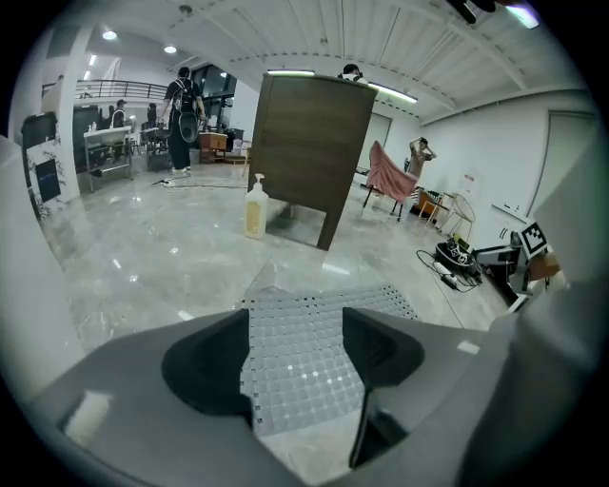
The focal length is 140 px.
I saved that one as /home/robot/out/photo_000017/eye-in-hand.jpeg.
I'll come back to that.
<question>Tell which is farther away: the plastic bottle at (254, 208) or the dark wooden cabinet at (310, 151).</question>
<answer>the plastic bottle</answer>
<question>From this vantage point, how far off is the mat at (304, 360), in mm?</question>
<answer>about 292 mm</answer>
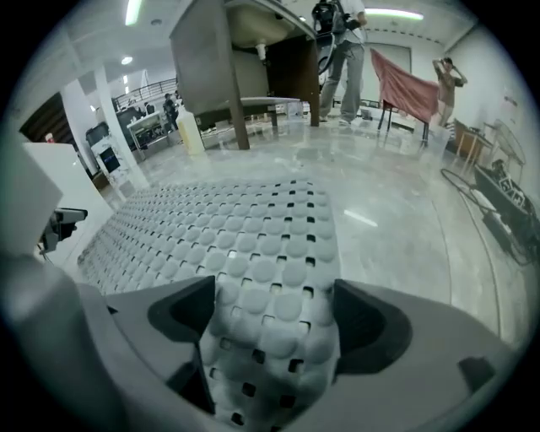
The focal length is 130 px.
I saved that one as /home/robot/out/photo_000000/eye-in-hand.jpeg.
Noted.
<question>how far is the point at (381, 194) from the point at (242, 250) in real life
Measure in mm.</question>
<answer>about 243 mm</answer>
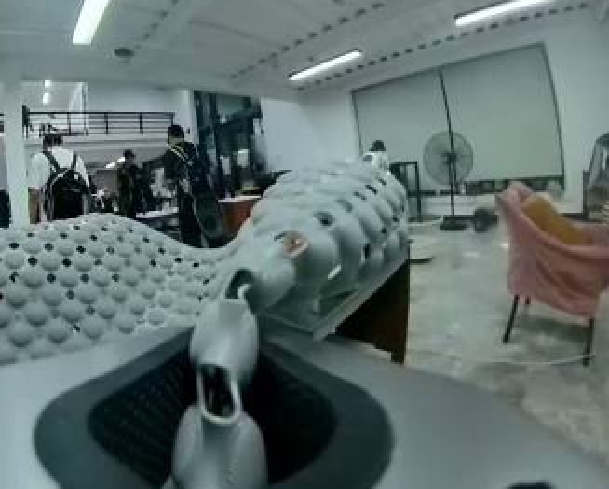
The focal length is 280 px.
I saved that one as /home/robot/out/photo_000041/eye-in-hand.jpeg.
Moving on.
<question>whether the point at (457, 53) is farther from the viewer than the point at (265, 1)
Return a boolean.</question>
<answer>true</answer>
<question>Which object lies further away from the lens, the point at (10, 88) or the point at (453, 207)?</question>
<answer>the point at (453, 207)</answer>
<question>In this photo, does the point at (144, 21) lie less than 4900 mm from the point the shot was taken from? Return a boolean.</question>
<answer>true</answer>
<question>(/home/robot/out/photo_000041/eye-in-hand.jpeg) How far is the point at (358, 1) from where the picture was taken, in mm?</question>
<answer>about 2507 mm</answer>
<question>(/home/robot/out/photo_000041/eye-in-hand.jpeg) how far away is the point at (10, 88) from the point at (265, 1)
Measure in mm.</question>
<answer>about 3052 mm</answer>
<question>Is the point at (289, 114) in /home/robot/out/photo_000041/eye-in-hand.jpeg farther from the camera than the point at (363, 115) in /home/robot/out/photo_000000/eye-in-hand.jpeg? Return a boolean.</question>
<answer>true</answer>
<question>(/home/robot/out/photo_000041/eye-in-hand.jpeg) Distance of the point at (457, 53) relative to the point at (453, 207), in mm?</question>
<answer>about 2514 mm</answer>
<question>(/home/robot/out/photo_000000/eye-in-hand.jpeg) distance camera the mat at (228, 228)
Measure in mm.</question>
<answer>about 164 mm</answer>
